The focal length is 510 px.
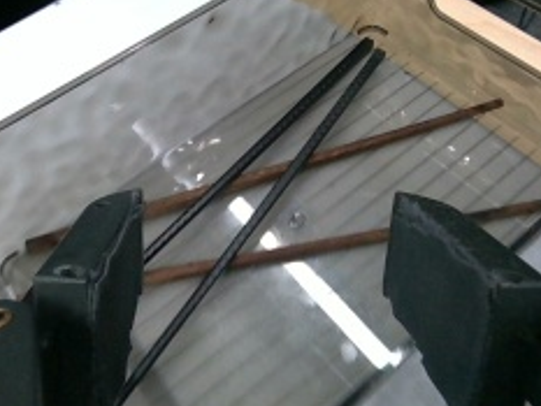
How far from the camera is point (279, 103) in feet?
0.926

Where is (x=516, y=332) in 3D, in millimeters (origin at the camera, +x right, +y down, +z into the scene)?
(34, 18, 74)

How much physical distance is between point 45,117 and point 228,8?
0.094 meters

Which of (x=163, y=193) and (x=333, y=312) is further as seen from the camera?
(x=163, y=193)

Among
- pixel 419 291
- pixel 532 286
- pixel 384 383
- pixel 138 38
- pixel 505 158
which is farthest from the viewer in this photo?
pixel 138 38

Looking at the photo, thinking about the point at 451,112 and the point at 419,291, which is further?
the point at 451,112

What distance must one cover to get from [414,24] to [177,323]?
0.208 metres

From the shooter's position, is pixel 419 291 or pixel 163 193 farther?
pixel 163 193

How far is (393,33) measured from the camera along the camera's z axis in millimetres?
305

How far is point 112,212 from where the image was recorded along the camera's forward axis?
3.52 inches

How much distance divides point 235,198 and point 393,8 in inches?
5.80

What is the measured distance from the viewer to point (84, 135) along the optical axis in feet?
0.714

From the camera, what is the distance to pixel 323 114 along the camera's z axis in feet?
0.909

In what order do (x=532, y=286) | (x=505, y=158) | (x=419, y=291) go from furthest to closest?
(x=505, y=158) → (x=419, y=291) → (x=532, y=286)

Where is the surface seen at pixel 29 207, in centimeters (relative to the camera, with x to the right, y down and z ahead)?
(-11.2, 0.2, 22.3)

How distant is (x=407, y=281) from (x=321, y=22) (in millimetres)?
216

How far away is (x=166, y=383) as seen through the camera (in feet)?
0.685

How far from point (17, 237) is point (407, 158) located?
19.5cm

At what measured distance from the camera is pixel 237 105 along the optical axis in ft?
0.915

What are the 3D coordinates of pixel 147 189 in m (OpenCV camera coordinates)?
(-0.064, -0.007, 0.254)

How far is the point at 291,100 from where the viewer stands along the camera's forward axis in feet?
0.928

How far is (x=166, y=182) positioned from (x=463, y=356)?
19.7 centimetres

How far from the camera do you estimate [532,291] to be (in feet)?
0.237
